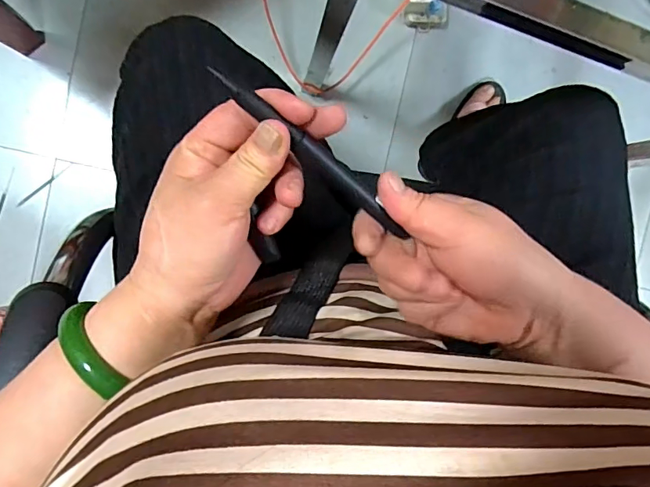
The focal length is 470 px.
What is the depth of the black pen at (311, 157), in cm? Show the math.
Opposite edges: (211, 67), (409, 238)
Real span parallel to the image plane: about 13.3 cm
Apparent span = sqrt((409 - 211)^2 + (238 - 67)^2) = 262 px
Depth = focal length * real span / apparent span = 470 * 13.3 / 262 = 23.9 cm
